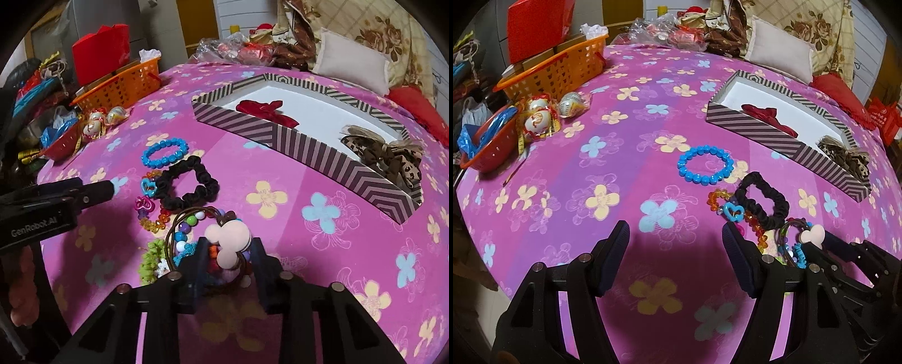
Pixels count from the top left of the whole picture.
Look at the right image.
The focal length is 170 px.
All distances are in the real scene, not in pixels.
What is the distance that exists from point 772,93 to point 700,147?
29.9cm

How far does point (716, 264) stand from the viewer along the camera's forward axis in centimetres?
14.0

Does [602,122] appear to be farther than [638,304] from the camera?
Yes

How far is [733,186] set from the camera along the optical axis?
188 mm

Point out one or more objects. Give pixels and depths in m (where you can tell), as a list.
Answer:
- blue heart [732,211]: 0.158 m
- orange basket [556,69]: 0.243 m
- red bowl [487,148]
- black scrunchie [763,200]
- striped box [776,140]: 0.210 m
- pink mouse-shaped charm [814,235]: 0.137 m

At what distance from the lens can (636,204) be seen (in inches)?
6.76

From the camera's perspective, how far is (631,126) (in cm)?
24.3

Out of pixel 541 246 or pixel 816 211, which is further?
pixel 816 211

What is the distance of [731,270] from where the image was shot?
0.136 meters

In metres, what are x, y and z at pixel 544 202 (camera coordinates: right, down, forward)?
(-0.159, 0.024, 0.166)

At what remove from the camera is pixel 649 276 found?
13.3 cm

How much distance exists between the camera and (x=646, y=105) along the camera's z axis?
0.279m

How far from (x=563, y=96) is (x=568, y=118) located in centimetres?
10.9

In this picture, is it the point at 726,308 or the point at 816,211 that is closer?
the point at 726,308

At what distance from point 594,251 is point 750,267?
0.079m

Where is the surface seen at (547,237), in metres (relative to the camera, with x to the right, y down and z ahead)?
(-0.138, 0.058, 0.143)

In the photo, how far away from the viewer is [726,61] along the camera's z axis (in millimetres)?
498
